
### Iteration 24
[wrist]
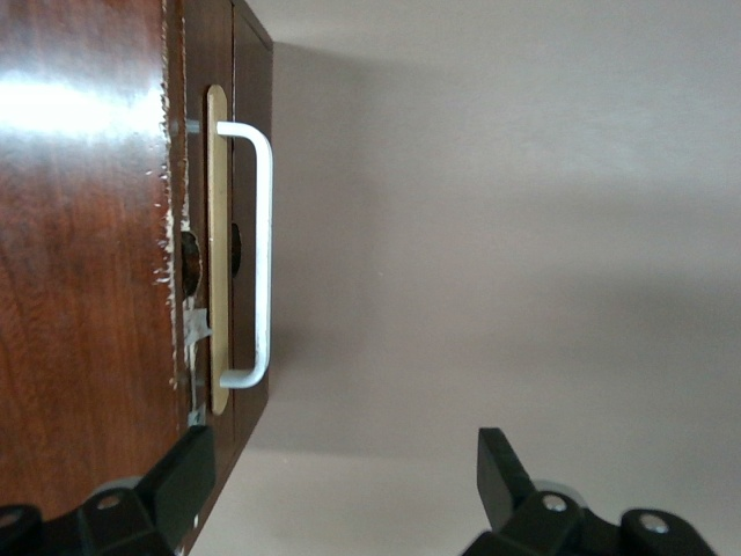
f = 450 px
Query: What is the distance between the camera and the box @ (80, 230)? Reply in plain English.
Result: Roughly 0.22 m from the viewpoint.
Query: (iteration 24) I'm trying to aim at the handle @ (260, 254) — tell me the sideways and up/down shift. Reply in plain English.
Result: Jog 0.06 m left and 0.07 m up.

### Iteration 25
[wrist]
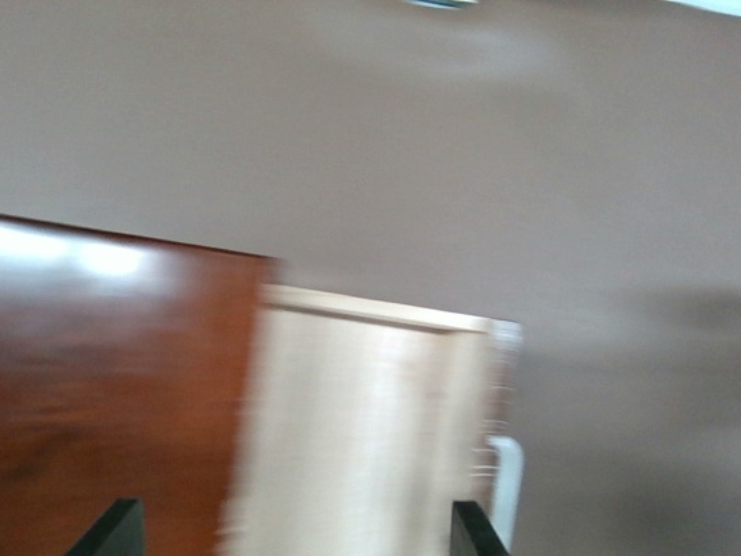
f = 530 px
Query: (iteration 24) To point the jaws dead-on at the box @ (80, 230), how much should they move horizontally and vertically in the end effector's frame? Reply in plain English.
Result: Shift it 0.13 m left and 0.08 m up.
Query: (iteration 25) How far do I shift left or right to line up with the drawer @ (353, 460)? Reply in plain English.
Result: About 0.03 m right.
